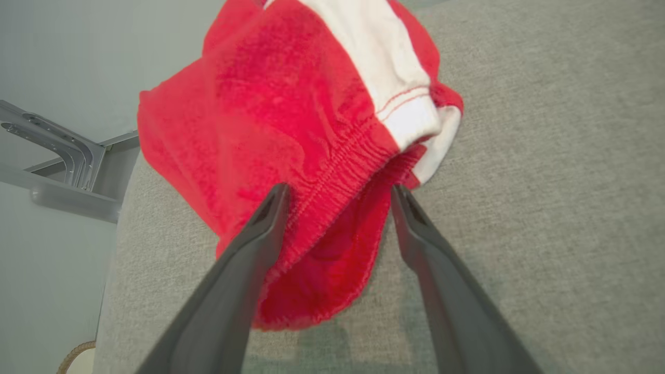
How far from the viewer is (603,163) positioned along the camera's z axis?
10.6 centimetres

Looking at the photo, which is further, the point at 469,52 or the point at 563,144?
the point at 469,52

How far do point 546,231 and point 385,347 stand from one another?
8.1cm

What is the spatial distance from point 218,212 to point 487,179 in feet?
0.418

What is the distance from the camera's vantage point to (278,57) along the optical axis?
0.343 feet

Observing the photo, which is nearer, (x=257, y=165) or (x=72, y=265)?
(x=257, y=165)

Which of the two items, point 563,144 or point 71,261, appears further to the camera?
point 71,261

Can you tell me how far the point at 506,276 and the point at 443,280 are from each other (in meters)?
0.054

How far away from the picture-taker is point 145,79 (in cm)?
52.8

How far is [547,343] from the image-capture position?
0.088 m

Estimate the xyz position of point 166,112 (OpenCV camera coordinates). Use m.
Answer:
(-0.091, -0.036, 0.137)

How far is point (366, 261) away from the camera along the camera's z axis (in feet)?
0.361

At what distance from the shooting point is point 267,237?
77 millimetres

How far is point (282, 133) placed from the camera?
0.353 feet

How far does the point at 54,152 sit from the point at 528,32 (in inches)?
37.40

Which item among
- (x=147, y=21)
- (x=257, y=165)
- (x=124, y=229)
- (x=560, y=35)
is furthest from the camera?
(x=147, y=21)

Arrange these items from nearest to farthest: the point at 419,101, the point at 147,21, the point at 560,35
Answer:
the point at 419,101
the point at 560,35
the point at 147,21

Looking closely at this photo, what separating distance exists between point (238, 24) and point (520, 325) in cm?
17.4

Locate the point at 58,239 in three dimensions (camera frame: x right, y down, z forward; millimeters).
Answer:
(-492, 109, 429)

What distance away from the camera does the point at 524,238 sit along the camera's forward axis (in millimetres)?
103

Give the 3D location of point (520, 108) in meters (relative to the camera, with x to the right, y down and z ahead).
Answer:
(0.095, -0.035, 0.126)

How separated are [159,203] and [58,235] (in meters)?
0.456

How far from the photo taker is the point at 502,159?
0.388 ft
